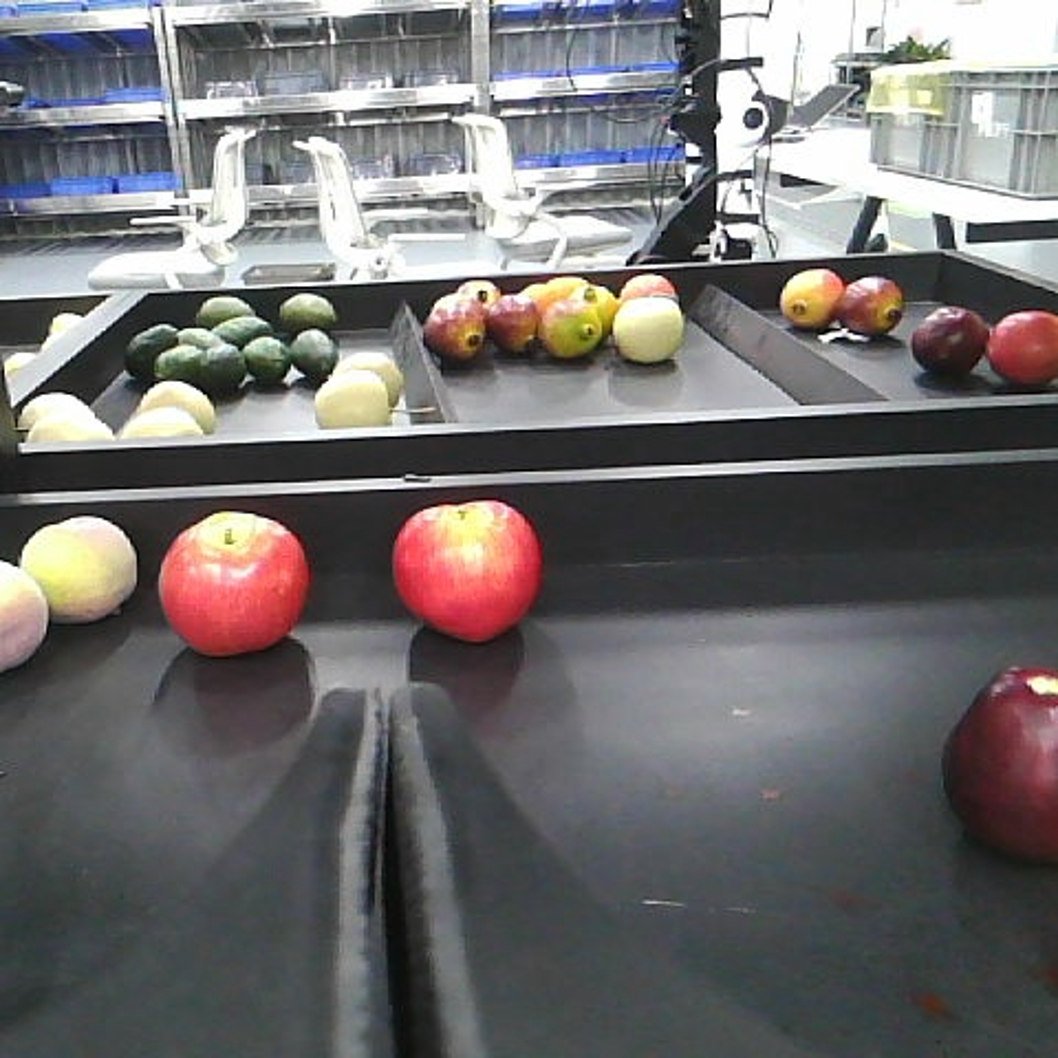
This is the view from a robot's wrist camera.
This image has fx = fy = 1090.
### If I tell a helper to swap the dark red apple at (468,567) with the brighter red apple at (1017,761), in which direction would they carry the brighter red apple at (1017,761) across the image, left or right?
Left.

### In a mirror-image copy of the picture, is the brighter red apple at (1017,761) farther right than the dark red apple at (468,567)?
No.

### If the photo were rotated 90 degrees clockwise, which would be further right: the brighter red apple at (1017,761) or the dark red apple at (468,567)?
The dark red apple.

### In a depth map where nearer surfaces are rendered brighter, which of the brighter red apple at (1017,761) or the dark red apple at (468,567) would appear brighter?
The brighter red apple.

